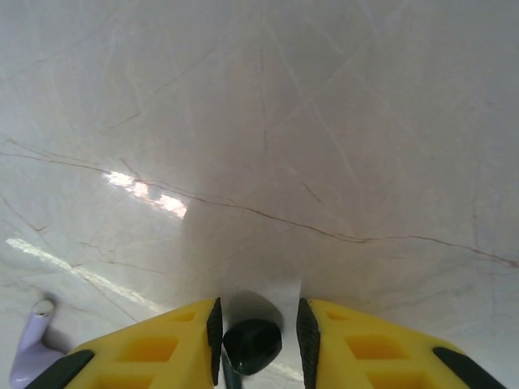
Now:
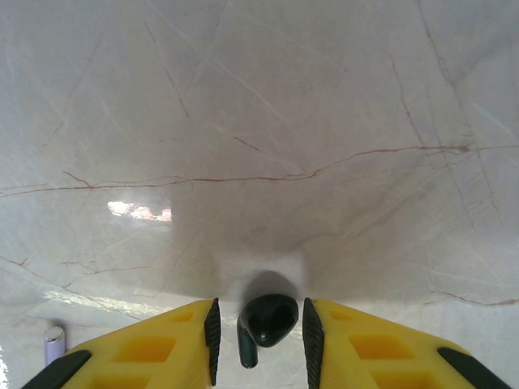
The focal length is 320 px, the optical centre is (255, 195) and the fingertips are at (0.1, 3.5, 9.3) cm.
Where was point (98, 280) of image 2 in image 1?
[109, 270]
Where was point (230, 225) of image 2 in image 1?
[264, 261]
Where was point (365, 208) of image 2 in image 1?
[399, 287]
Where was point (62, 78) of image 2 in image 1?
[157, 72]
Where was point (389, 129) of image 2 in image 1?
[451, 224]
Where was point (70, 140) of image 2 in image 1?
[139, 131]
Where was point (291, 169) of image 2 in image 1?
[344, 230]
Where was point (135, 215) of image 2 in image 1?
[174, 222]
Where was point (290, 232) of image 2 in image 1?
[319, 286]
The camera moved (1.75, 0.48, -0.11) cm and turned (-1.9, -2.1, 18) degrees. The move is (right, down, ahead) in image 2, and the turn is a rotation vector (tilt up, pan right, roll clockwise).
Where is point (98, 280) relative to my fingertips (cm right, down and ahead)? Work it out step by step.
Same point in image 1: (109, 270)
Lens distortion: small
With the camera's turn undone = (109, 270) rotated by (1.9, 2.1, -18) degrees = (152, 297)
Parallax in x = 152 - 98 = 54 px
Pixels from centre = 152 - 255 = -103 px
Depth = (focal length × move right - pixels from centre × move ahead) / parallax = (320 × 1.75 - (-103) × (-0.11)) / 54 = (560 - 11.33) / 54 = 548.67 / 54 = 10.2 cm
Right of the camera = (x - centre x) × depth / focal length = (98 - 255) × 10.2 / 320 = -5.0 cm
Down from the camera = (y - centre y) × depth / focal length = (280 - 195) × 10.2 / 320 = 2.7 cm
Offset = (right, down, depth) - fingertips = (-5.0, 2.7, 10.2) - (0.1, 3.5, 9.3) = (-5.1, -0.8, 0.9) cm
Between the fingers? no
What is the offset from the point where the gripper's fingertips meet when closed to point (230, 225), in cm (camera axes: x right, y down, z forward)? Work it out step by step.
Same point in image 1: (264, 261)
Lens distortion: small
With the camera's turn undone = (264, 261) rotated by (1.9, 2.1, -18) degrees = (294, 243)
Parallax in x = 294 - 230 = 64 px
Pixels from centre = 294 - 255 = 39 px
Depth = (focal length × move right - pixels from centre × move ahead) / parallax = (320 × 1.75 - 39 × (-0.11)) / 64 = (560 - (-4.29)) / 64 = 564.29 / 64 = 8.8 cm
Right of the camera = (x - centre x) × depth / focal length = (230 - 255) × 8.8 / 320 = -0.7 cm
Down from the camera = (y - centre y) × depth / focal length = (225 - 195) × 8.8 / 320 = 0.8 cm
Offset = (right, down, depth) - fingertips = (-0.7, 0.8, 8.8) - (0.1, 3.5, 9.3) = (-0.8, -2.7, -0.5) cm
Between the fingers? no
